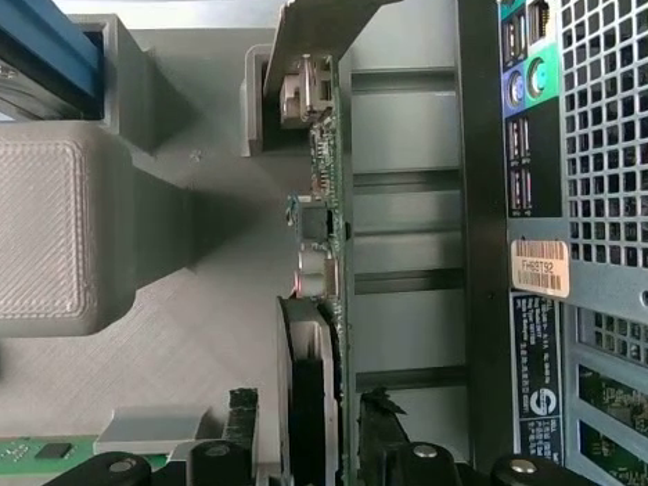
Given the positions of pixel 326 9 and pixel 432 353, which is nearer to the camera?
pixel 326 9

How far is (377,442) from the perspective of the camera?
11.8 cm

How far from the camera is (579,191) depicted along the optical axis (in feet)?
0.527

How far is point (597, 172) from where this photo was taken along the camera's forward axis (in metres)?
0.151

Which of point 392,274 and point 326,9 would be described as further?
point 392,274

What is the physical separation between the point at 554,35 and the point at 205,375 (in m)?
0.168

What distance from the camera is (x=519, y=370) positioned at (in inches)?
8.25

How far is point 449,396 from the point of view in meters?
0.223

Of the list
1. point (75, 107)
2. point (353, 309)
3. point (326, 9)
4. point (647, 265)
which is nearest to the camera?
point (326, 9)

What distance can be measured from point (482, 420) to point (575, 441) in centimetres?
3.3

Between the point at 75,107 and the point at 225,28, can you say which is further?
the point at 225,28

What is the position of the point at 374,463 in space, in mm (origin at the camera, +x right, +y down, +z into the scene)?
(11, 47, 118)

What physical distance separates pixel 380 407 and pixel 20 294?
97 millimetres

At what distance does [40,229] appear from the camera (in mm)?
66

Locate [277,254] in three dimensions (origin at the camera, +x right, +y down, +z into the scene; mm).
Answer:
(-18, 4, 212)

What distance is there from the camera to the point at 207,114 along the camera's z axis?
0.680ft

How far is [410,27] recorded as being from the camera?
0.217m

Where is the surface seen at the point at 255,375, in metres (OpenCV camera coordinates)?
(-0.027, 0.052, 0.213)

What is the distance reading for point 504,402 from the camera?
0.692ft

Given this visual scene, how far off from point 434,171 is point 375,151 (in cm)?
2.4

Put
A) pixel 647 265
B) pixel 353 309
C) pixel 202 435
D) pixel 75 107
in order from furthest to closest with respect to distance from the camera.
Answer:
pixel 353 309
pixel 202 435
pixel 75 107
pixel 647 265

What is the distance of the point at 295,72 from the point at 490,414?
0.485ft
